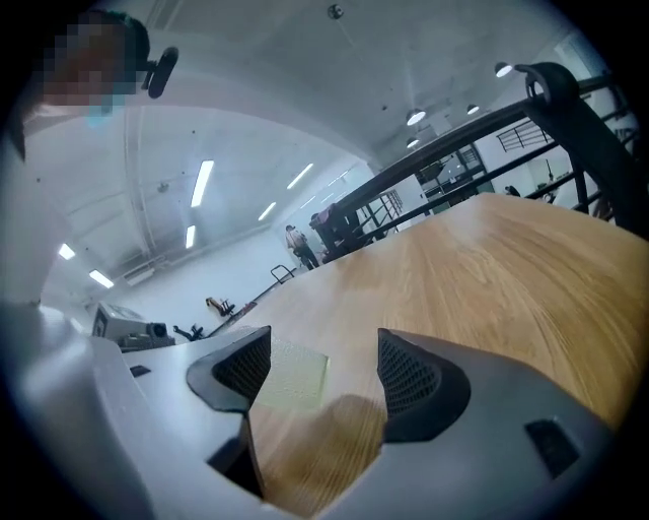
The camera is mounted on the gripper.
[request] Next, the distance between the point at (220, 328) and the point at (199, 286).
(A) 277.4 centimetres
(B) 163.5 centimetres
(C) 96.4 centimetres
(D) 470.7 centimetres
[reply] B
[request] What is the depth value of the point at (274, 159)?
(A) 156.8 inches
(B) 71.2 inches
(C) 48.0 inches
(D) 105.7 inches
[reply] A
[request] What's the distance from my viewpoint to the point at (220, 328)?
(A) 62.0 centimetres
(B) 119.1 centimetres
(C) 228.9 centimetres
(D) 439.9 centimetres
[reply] D
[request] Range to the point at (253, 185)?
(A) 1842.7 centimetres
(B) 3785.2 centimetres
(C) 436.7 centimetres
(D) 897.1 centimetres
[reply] C
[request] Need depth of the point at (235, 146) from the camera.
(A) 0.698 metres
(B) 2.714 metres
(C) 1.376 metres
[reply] B
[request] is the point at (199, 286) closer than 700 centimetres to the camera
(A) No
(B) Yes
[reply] B
